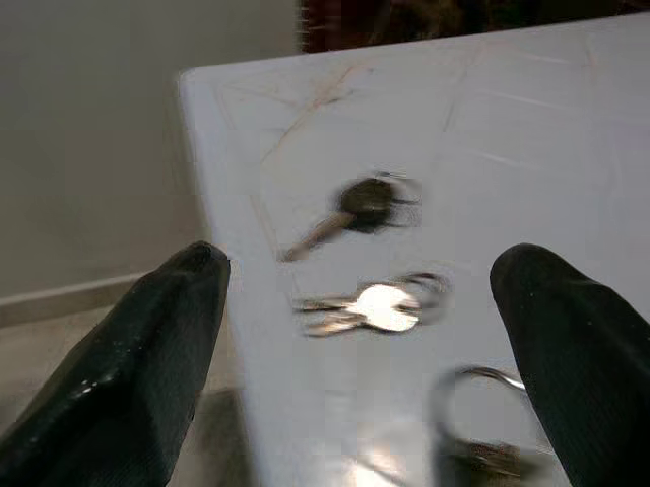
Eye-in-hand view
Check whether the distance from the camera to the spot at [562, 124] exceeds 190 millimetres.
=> Yep
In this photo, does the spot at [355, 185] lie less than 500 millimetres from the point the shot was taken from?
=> Yep
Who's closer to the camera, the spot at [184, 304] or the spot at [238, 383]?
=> The spot at [184, 304]
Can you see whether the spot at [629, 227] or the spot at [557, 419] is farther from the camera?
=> The spot at [629, 227]
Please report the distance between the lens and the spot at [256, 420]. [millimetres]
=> Around 151 millimetres
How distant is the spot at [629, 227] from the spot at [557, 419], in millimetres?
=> Around 202 millimetres
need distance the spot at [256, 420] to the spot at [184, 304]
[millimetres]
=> Around 95 millimetres
